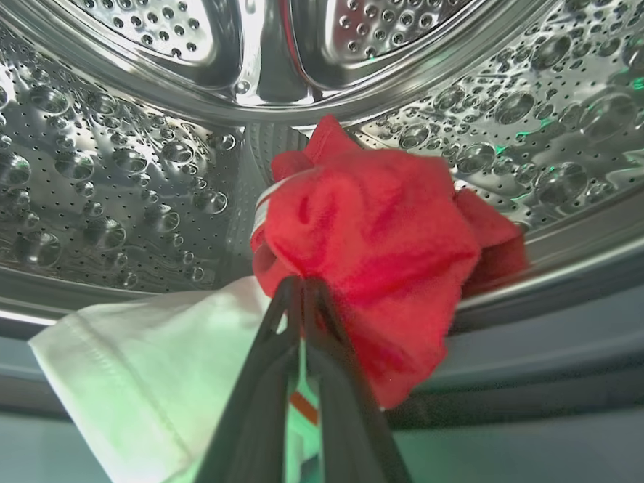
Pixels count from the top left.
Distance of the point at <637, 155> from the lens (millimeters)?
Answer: Approximately 210 millimeters.
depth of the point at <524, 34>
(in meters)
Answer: The camera is 0.282 meters from the point at <524, 34>.
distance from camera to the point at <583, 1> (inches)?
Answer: It's about 9.6 inches away.
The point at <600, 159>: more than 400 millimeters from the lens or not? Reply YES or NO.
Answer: NO
